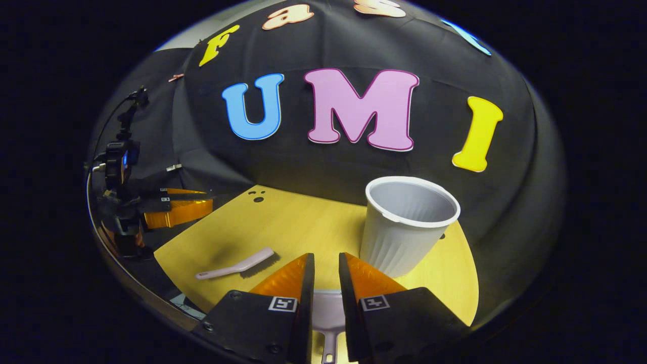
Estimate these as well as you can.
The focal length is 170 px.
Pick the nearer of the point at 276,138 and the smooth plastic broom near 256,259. The smooth plastic broom near 256,259
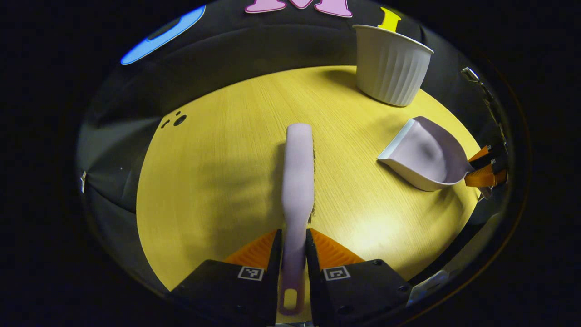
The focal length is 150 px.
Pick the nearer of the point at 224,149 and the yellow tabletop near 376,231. The yellow tabletop near 376,231
